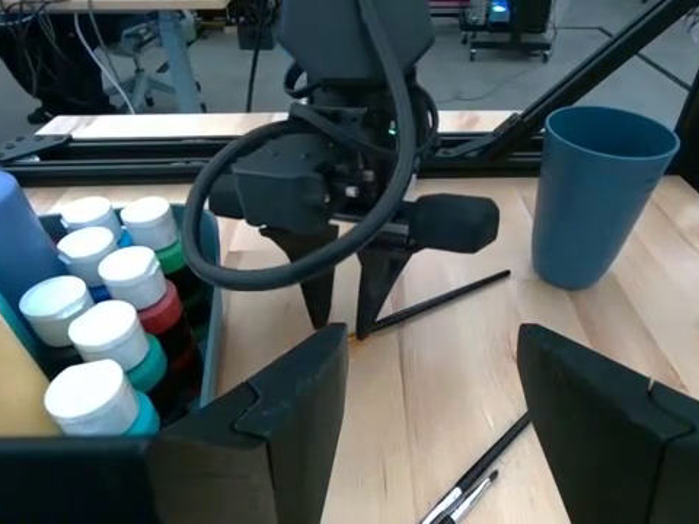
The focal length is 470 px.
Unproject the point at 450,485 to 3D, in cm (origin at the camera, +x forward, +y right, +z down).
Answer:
(24.7, 5.5, 12.0)

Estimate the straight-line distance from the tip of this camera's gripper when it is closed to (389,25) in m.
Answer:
0.145

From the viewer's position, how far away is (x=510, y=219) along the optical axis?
0.436 metres

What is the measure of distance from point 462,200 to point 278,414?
20.3 centimetres

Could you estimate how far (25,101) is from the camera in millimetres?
2888

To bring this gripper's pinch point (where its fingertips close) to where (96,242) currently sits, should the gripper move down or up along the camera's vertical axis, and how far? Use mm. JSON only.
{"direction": "up", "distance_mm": 30}

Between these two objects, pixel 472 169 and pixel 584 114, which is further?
pixel 472 169

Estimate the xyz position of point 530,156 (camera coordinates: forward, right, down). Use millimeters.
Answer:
(490, 195, -113)

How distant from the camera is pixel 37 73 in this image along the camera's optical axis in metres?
1.797

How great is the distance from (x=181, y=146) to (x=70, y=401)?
1.350ft

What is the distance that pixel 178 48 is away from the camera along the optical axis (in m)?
1.991

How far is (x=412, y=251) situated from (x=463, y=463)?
0.403ft

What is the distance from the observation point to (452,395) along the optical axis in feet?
0.956

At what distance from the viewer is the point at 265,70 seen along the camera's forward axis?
3250mm

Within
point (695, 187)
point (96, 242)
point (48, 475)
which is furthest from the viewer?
point (695, 187)

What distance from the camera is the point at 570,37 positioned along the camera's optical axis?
3.982m

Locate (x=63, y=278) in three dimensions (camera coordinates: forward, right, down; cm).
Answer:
(23.5, -13.5, 0.8)

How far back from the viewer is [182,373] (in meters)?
0.265

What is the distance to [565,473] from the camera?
80mm

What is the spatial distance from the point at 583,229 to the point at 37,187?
51.9 centimetres

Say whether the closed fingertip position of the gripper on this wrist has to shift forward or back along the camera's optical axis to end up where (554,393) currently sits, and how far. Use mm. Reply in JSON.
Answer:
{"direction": "back", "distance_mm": 25}

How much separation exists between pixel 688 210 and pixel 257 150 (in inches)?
17.02

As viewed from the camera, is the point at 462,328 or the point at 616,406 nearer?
the point at 616,406

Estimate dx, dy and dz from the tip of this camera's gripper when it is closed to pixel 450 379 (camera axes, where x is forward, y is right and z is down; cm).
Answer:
(19.3, 4.6, 5.6)

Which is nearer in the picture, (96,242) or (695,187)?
(96,242)

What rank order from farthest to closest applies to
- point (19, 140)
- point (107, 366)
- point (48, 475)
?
point (19, 140) > point (107, 366) > point (48, 475)

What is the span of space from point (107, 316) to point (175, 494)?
19.6 centimetres
